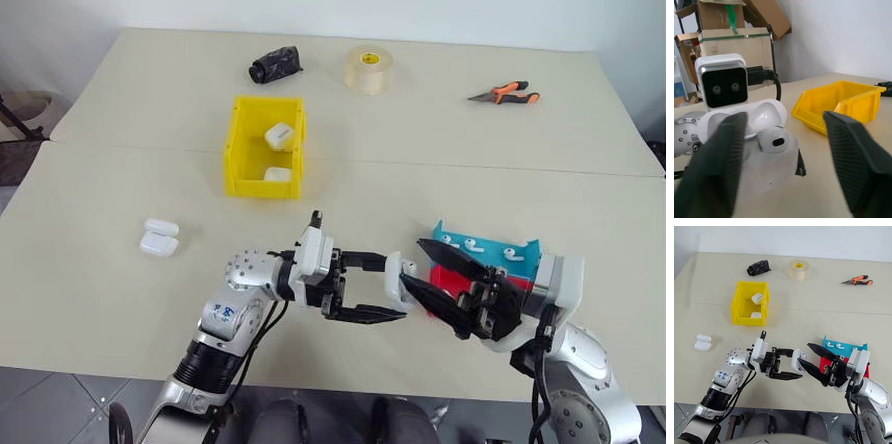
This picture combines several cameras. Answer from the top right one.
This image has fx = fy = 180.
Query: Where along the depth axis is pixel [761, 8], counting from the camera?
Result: Depth: 100.0 cm.
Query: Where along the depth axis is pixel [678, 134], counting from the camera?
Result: Depth: 23.0 cm.
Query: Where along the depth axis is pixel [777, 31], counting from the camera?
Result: Depth: 107.4 cm.
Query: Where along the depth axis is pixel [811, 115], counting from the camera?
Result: Depth: 39.8 cm.
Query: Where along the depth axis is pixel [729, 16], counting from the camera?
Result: Depth: 99.3 cm.
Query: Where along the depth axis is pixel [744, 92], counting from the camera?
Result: Depth: 18.9 cm.
